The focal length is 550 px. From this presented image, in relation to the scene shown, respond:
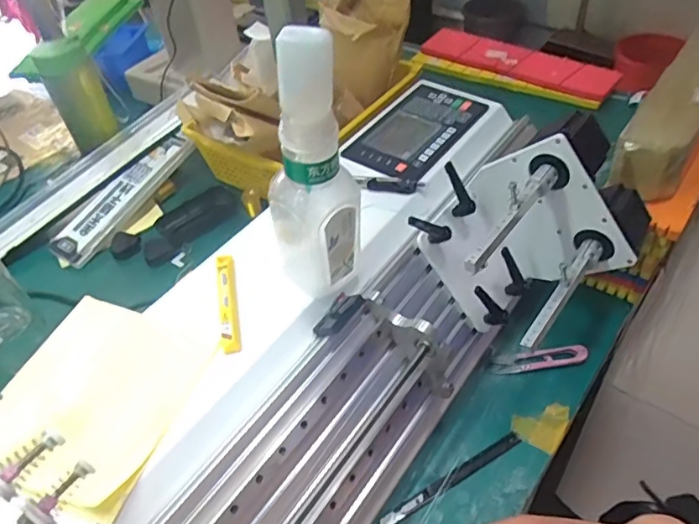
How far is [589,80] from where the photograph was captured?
91.2 centimetres

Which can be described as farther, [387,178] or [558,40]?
[558,40]

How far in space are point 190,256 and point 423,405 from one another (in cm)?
37.9

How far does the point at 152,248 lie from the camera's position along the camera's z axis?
711 mm

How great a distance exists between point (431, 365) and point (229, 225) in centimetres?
38.1

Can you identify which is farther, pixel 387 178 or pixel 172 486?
pixel 387 178

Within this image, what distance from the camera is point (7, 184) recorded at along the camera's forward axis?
0.86 meters

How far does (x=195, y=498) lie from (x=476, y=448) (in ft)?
0.83

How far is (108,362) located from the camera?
0.43 metres

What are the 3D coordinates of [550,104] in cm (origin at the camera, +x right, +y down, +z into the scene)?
(33.1, -26.0, 91.0)

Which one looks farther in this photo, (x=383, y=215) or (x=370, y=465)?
(x=383, y=215)

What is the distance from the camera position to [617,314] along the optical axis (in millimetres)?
578

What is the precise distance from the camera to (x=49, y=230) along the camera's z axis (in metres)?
0.77

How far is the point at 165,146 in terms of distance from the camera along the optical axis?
2.592ft

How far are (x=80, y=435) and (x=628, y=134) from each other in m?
0.53

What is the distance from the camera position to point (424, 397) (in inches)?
19.39

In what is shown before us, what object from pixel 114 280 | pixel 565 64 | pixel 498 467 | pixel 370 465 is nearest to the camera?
pixel 370 465

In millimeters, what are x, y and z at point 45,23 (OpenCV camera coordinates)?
(-439, -345, 807)

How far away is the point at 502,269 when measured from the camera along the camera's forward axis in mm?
547

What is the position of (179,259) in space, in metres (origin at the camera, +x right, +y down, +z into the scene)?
(-0.219, -0.003, 0.709)

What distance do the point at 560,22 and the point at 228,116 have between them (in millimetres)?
1857

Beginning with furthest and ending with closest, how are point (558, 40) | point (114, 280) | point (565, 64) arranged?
point (558, 40) → point (565, 64) → point (114, 280)

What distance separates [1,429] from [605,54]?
2.20 metres
